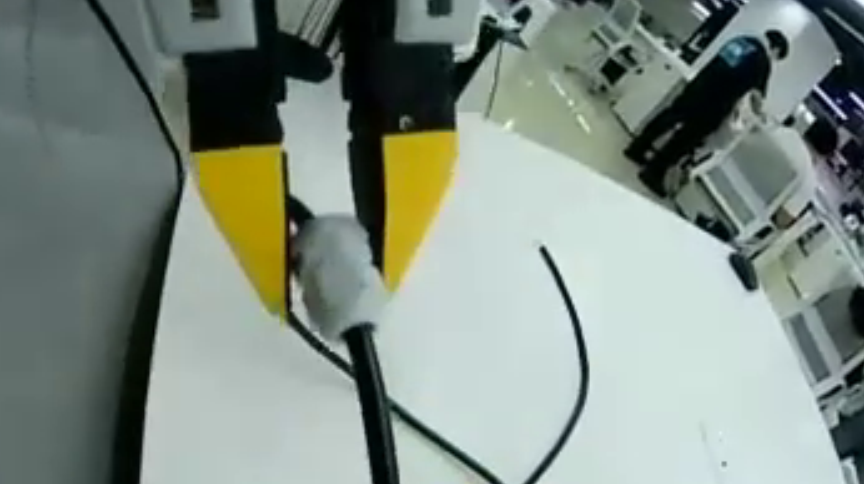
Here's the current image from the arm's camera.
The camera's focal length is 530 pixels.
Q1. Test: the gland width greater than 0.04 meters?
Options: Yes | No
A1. No

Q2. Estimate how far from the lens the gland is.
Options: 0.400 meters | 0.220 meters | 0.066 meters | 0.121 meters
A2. 0.121 meters

